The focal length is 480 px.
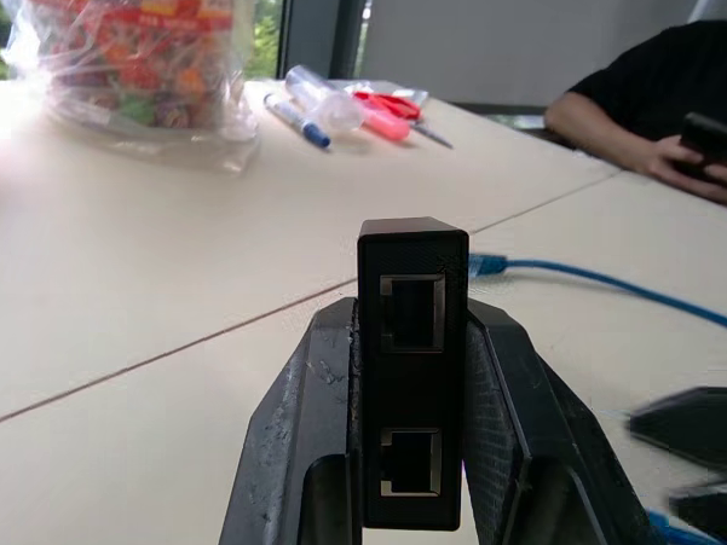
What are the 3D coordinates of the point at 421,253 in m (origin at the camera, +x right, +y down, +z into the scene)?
(0.010, -0.003, 0.081)

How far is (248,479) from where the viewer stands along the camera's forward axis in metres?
0.058

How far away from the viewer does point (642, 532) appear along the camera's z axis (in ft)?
0.176

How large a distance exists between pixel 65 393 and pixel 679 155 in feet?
2.535

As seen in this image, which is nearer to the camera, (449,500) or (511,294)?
(449,500)

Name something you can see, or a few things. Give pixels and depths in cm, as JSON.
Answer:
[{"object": "small black box", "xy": [410, 370], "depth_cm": 8.3}, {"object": "seated person", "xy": [651, 119], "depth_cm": 87.4}]

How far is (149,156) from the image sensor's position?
0.336 metres

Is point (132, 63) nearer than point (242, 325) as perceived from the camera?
No

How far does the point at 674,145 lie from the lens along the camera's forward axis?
67.6 centimetres

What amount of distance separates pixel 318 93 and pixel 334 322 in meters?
0.446

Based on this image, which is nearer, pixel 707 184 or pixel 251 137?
pixel 251 137

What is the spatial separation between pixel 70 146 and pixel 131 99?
0.058m

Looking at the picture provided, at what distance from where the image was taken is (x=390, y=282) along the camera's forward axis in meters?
0.082

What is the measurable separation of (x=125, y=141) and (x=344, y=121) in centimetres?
20.5

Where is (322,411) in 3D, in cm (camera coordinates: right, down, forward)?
(-0.5, 1.8, 6.3)

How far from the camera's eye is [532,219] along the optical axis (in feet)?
1.244

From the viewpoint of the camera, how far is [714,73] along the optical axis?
2.729 ft

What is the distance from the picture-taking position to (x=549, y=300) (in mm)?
267
